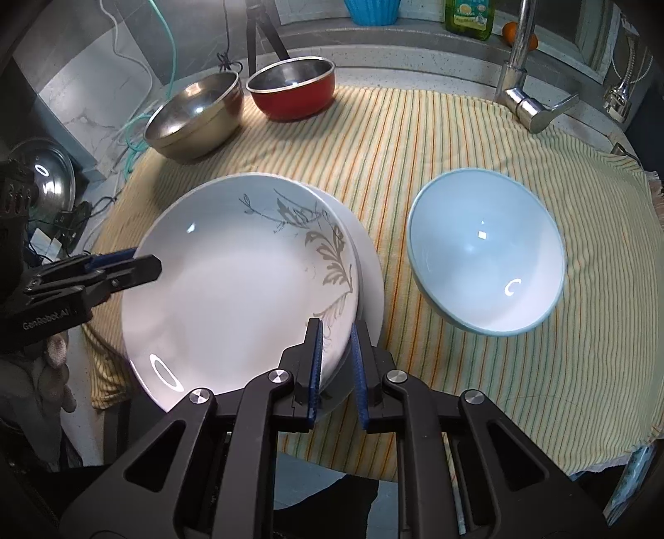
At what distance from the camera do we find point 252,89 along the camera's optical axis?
0.229 meters

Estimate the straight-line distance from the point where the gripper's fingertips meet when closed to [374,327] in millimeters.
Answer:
27

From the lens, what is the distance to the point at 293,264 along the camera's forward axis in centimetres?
17.5

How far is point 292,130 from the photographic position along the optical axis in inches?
10.42

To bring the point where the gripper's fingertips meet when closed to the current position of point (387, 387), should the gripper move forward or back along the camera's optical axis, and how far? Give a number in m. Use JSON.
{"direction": "back", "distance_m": 0.056}

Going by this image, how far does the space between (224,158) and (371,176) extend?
0.175m

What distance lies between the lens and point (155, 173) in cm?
29.3

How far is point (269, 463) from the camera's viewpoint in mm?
44

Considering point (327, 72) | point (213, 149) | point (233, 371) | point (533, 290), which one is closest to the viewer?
point (533, 290)

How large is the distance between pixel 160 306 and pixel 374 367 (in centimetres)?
17.1

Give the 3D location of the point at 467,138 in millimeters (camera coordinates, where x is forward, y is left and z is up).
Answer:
(226, -146, 135)

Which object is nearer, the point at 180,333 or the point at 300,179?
the point at 180,333

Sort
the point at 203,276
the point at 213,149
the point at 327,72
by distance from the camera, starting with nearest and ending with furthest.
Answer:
the point at 203,276, the point at 327,72, the point at 213,149

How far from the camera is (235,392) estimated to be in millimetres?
72

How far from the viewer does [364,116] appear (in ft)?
0.851

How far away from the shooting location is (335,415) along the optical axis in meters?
0.155

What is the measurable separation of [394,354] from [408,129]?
22.1 cm

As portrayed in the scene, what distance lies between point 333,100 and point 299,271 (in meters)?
0.241

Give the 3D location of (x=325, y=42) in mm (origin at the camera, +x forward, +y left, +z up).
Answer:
(347, 13, 411)

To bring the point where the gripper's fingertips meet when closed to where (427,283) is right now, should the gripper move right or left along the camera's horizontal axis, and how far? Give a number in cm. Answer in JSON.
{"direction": "right", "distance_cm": 4.7}

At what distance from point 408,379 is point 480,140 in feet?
0.868

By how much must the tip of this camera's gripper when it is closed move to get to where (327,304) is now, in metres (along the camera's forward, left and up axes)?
(0.025, 0.004, 0.012)

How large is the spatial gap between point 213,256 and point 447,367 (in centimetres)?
19.3

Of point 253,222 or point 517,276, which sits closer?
point 517,276

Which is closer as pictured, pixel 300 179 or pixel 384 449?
pixel 384 449

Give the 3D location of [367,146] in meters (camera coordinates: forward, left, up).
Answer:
(0.237, -0.034, 0.117)

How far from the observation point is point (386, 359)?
0.088 meters
